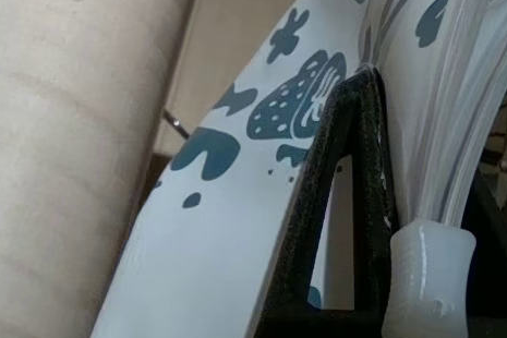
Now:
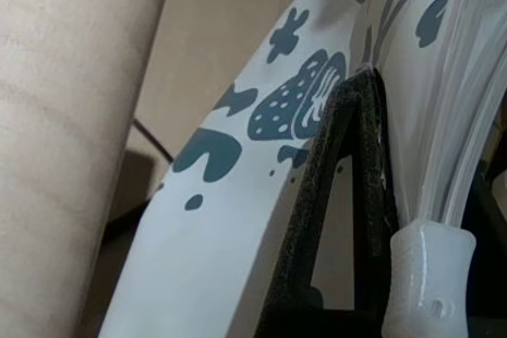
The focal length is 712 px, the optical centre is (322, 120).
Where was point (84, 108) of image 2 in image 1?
[112, 103]
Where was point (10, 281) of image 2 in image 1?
[43, 257]
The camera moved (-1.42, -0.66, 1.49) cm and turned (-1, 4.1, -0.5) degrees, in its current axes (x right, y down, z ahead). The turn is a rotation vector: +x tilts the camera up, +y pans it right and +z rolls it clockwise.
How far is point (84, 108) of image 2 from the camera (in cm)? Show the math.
Same point in image 1: (112, 103)
Lens distortion: small
Without the rotation = (112, 103) rotated by (1, -4.1, 0.5) degrees = (55, 88)
Shift in x = 55 - 84 = -29 px
Pixels from centre = 55 - 322 = -267 px
Depth = (focal length * move right - pixels from centre * move ahead) / shift = (712 * (-1.42) - (-267) * 1.49) / (-29) = (-1011.04 - (-397.83)) / (-29) = -613.21 / (-29) = 21.1 cm
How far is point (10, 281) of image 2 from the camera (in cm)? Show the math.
Same point in image 1: (43, 257)
Lens distortion: small
Without the rotation = (43, 257) rotated by (1, -4.1, 0.5) degrees = (-18, 246)
Shift in y = 246 - 281 = -35 px
Pixels from centre = 246 - 120 = 126 px
Depth = (focal length * move down - pixels from centre * move ahead) / shift = (712 * (-0.66) - 126 * 1.49) / (-35) = (-469.92 - 187.74) / (-35) = -657.66 / (-35) = 18.8 cm
